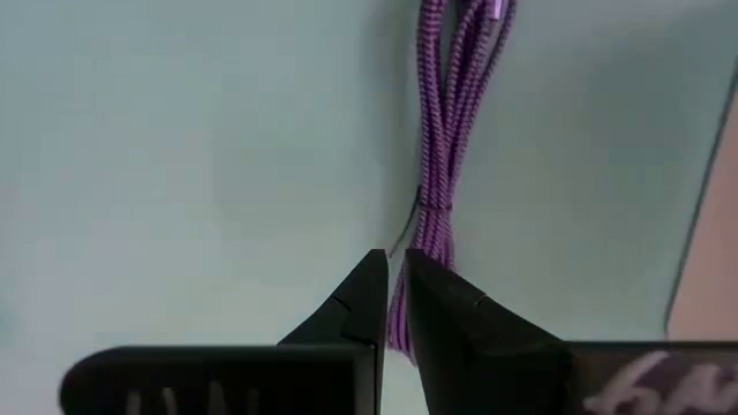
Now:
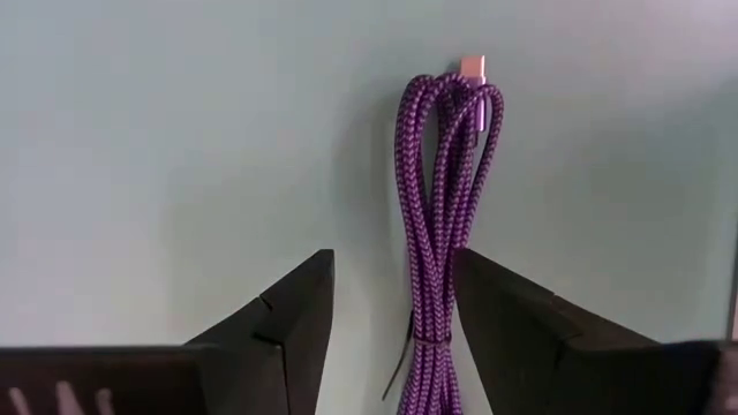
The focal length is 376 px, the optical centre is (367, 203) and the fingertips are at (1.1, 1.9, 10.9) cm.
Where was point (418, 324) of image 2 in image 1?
[424, 194]
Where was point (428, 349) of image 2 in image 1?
[431, 215]
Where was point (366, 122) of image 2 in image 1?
[390, 17]
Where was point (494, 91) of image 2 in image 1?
out of view
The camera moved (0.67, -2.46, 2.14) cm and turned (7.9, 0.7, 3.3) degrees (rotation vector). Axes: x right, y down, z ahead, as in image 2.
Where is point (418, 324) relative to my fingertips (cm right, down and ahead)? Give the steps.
Same point in image 1: (424, 194)
Lens distortion: small
With the camera's turn undone = (424, 194) rotated by (-7.9, -0.7, -3.3) degrees = (420, 243)
Parallax in y = 243 - 324 = -81 px
Pixels from centre = 243 - 203 = 40 px
Depth = (focal length * move down - pixels from centre * move ahead) / parallax = (376 * (-2.46) - 40 * 2.14) / (-81) = (-924.96 - 85.6) / (-81) = -1010.56 / (-81) = 12.5 cm
Right of the camera = (x - centre x) * depth / focal length = (418 - 367) * 12.5 / 376 = 1.7 cm
Down from the camera = (y - centre y) * depth / focal length = (324 - 203) * 12.5 / 376 = 4.0 cm
Offset = (right, down, depth) - fingertips = (1.7, 4.0, 12.5) - (1.1, 1.9, 10.9) = (0.6, 2.1, 1.6) cm
Between the fingers? no
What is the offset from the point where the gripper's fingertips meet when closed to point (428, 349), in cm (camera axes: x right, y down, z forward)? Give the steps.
Same point in image 1: (431, 215)
Lens distortion: small
With the camera's turn undone = (431, 215) rotated by (-7.9, -0.7, -3.3) degrees = (429, 264)
Parallax in y = 264 - 349 = -85 px
Pixels from centre = 264 - 203 = 61 px
Depth = (focal length * move down - pixels from centre * move ahead) / parallax = (376 * (-2.46) - 61 * 2.14) / (-85) = (-924.96 - 130.54) / (-85) = -1055.5 / (-85) = 12.4 cm
Right of the camera = (x - centre x) * depth / focal length = (428 - 367) * 12.4 / 376 = 2.0 cm
Down from the camera = (y - centre y) * depth / focal length = (349 - 203) * 12.4 / 376 = 4.8 cm
Offset = (right, down, depth) - fingertips = (2.0, 4.8, 12.4) - (1.1, 1.9, 10.9) = (0.9, 2.9, 1.5) cm
Between the fingers? no
